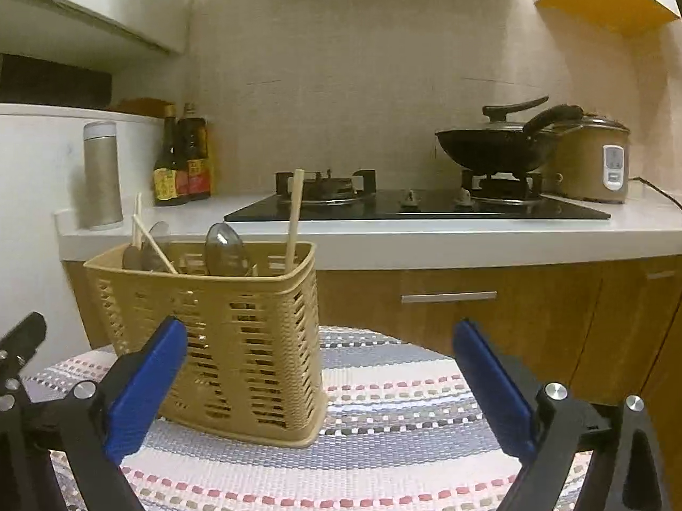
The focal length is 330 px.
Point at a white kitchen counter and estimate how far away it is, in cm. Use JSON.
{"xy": [430, 237], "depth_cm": 42.0}
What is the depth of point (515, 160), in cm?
61.7
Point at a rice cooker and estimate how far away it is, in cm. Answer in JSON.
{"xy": [590, 163], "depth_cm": 66.6}
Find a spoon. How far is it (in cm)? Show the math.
Position in the image: (225, 249)
Edges: (203, 255), (244, 246)
Size in the image = sqrt((244 - 203)^2 + (255 - 246)^2) = 42 px
Real size ≈ 3.0 cm
Depth = focal length * real size / size in the image = 330 * 3.0 / 42 = 23.6 cm
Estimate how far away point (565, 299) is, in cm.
46.1
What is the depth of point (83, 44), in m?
0.587
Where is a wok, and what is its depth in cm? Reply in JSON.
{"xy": [494, 147], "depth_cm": 61.5}
